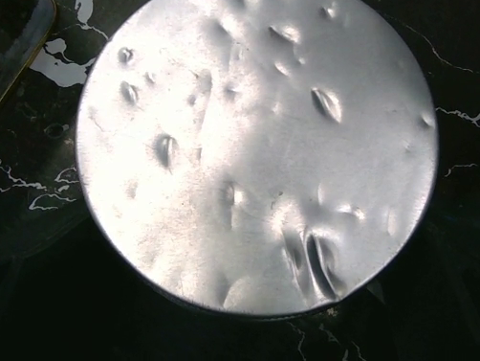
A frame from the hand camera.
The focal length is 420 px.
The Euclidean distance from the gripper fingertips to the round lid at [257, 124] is 2.4 inches.
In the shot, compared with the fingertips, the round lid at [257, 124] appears higher.
